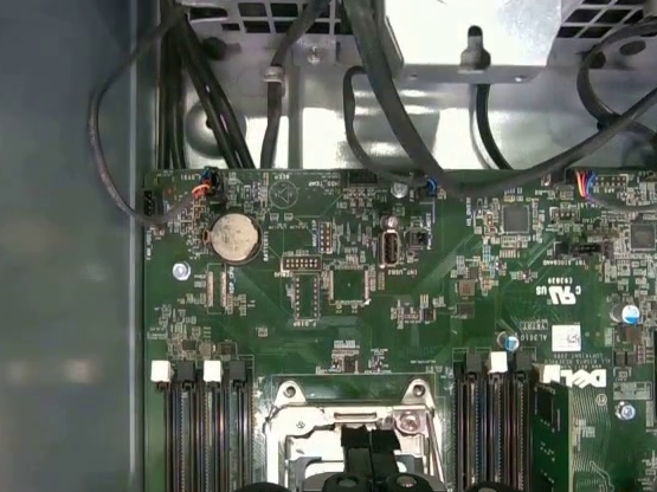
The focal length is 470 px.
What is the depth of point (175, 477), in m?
0.202
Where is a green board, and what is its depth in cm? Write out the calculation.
Position in the image: (368, 290)
Endpoints: (144, 330), (654, 360)
Apparent span = sqrt((654 - 144)**2 + (360 - 330)**2) = 511 px
Physical span ~ 22.9 cm
Depth = focal length * physical span / apparent span = 470 * 22.9 / 511 = 21.1 cm
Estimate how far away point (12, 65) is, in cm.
12.4
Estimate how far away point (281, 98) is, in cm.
22.2
